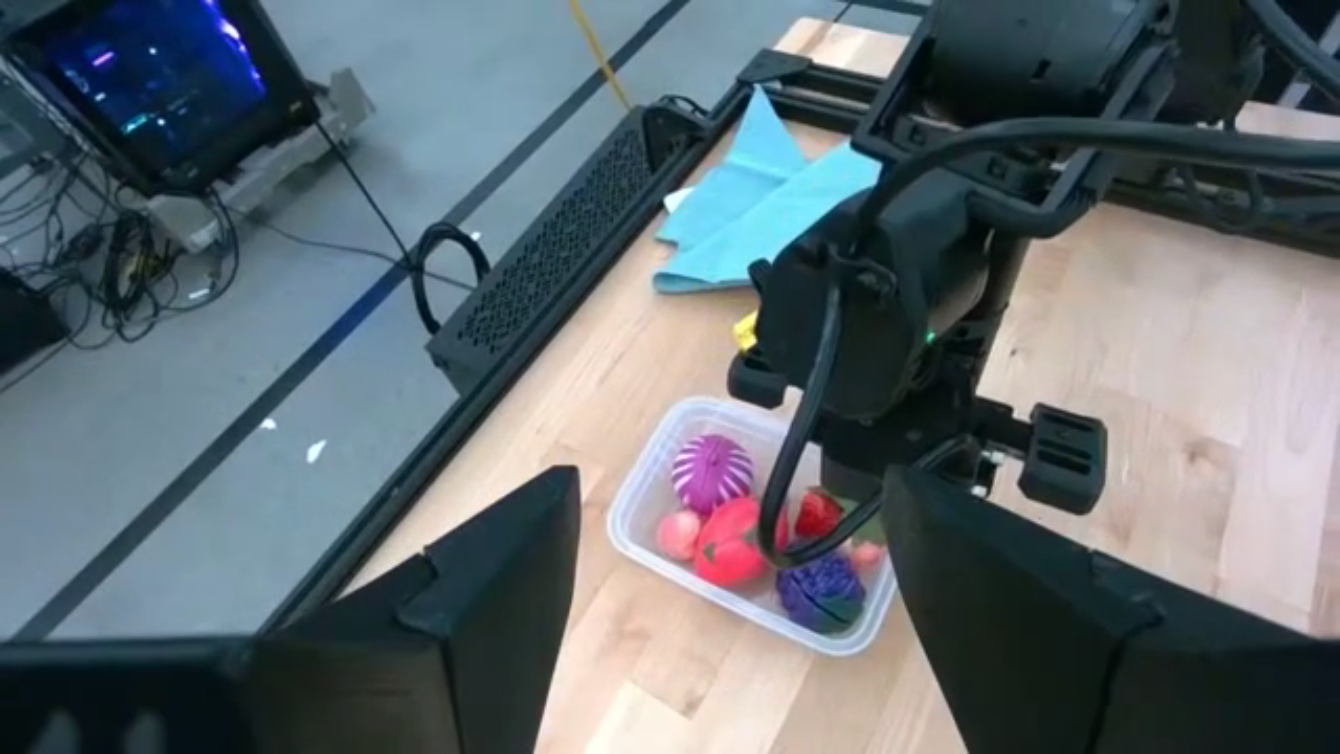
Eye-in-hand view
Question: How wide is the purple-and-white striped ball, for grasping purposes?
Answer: 0.055 m

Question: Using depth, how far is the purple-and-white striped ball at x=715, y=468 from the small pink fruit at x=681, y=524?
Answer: 0.043 m

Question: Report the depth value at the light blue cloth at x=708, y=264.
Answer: 0.577 m

